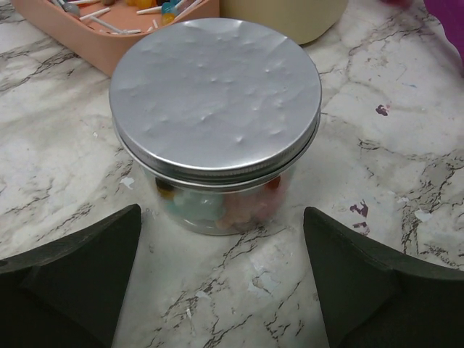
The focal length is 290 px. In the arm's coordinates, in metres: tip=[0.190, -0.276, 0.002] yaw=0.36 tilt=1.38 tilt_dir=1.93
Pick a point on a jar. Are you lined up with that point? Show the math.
Jar: at (214, 97)
Where the gripper would land, going straight down: (221, 213)
Gap right in the image ≈ 0.001 m
Gap up in the image ≈ 0.016 m
Image right, in the arm's axes = (cos(yaw), sin(yaw)) = (cos(0.36), sin(0.36)) = (0.936, 0.352)
Image up, in the arm's axes = (-sin(yaw), cos(yaw)) = (-0.352, 0.936)
Move = gap right × image right + gap up × image up = 0.001 × (0.936, 0.352) + 0.016 × (-0.352, 0.936) = (-0.005, 0.015) m
New position = tip + move = (0.190, -0.276) + (-0.005, 0.015) = (0.185, -0.261) m
Distance to move = √((-0.005)² + 0.015²) = 0.016 m
Lined up (within 0.02 m)? 0.016 < 0.02, so yes
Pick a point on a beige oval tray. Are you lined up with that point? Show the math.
Beige oval tray: at (102, 48)
Where the gripper would land, going straight down: (221, 213)
Gap right in the image ≈ -0.077 m
Gap up in the image ≈ 0.102 m
Image right, in the arm's axes = (cos(yaw), sin(yaw)) = (cos(0.36), sin(0.36)) = (0.936, 0.352)
Image up, in the arm's axes = (-sin(yaw), cos(yaw)) = (-0.352, 0.936)
Move = gap right × image right + gap up × image up = -0.077 × (0.936, 0.352) + 0.102 × (-0.352, 0.936) = (-0.108, 0.068) m
New position = tip + move = (0.190, -0.276) + (-0.108, 0.068) = (0.082, -0.208) m
Distance to move = √((-0.108)² + 0.068²) = 0.128 m
Lined up (within 0.02 m)? 0.128 ≥ 0.02, so no
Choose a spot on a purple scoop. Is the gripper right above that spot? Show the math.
Purple scoop: at (444, 12)
Where the gripper would land, going straight down: (221, 213)
Gap right in the image ≈ 0.169 m
Gap up in the image ≈ 0.162 m
Image right, in the arm's axes = (cos(yaw), sin(yaw)) = (cos(0.36), sin(0.36)) = (0.936, 0.352)
Image up, in the arm's axes = (-sin(yaw), cos(yaw)) = (-0.352, 0.936)
Move = gap right × image right + gap up × image up = 0.169 × (0.936, 0.352) + 0.162 × (-0.352, 0.936) = (0.101, 0.211) m
New position = tip + move = (0.190, -0.276) + (0.101, 0.211) = (0.291, -0.065) m
Distance to move = √(0.101² + 0.211²) = 0.234 m
Lined up (within 0.02 m)? 0.234 ≥ 0.02, so no
